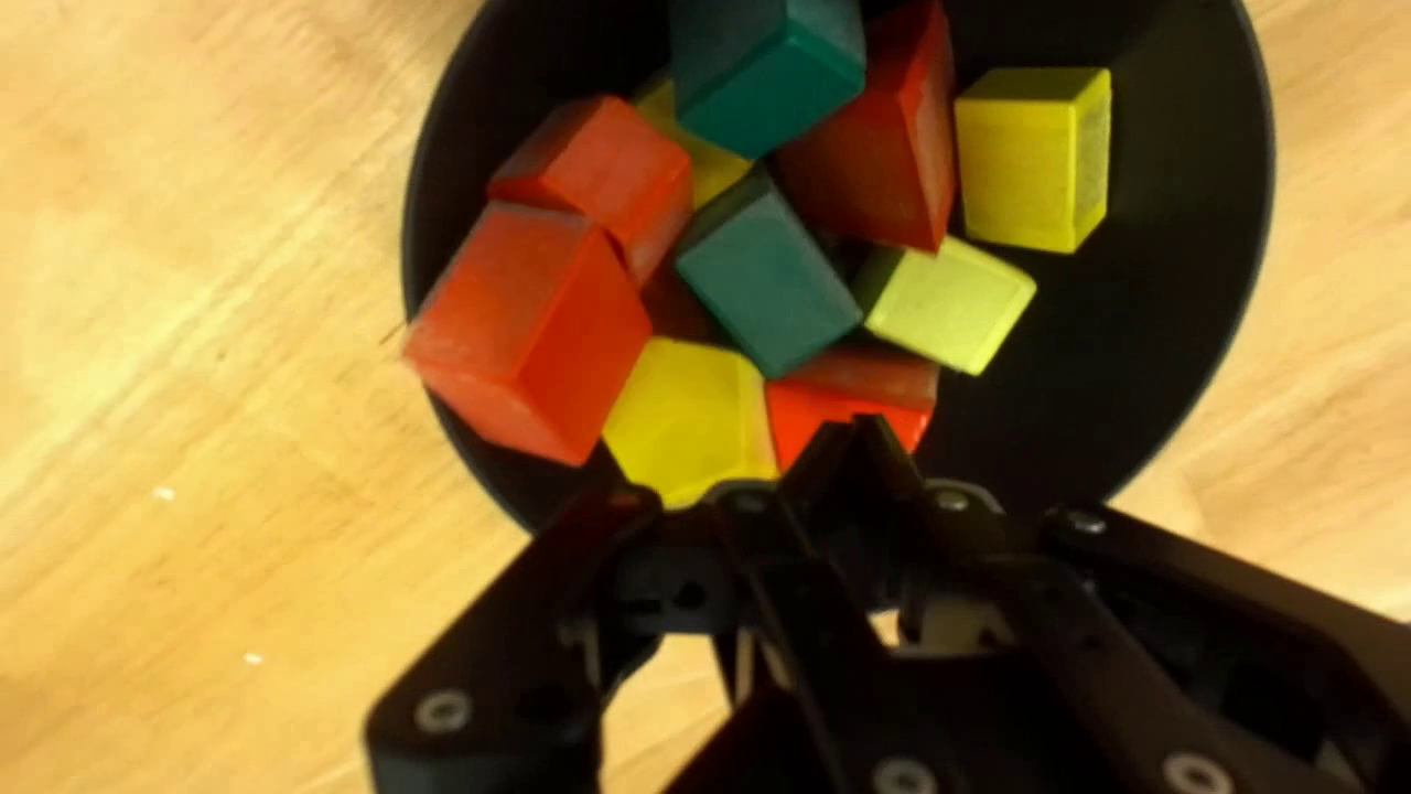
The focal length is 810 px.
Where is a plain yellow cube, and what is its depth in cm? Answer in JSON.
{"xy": [1031, 159], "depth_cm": 17.7}
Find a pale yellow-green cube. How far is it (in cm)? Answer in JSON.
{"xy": [952, 303], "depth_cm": 19.6}
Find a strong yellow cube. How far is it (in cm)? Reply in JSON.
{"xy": [690, 425], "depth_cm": 19.5}
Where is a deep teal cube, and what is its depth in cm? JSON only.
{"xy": [766, 83], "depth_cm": 15.5}
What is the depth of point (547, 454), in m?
0.17
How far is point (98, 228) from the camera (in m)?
0.20
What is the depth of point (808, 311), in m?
0.19
